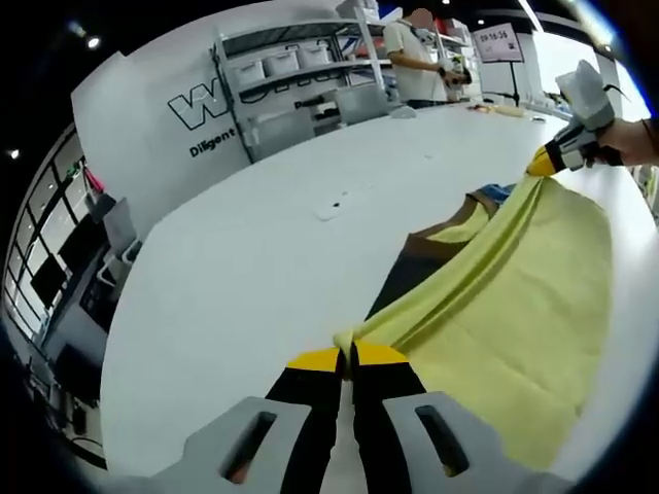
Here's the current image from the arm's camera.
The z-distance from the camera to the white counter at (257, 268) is twenty-four centimetres.
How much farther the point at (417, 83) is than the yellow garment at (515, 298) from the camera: ninety centimetres.
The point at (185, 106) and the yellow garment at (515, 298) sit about two hundred sixty-seven centimetres from each other.
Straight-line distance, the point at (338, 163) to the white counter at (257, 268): thirty-two centimetres.
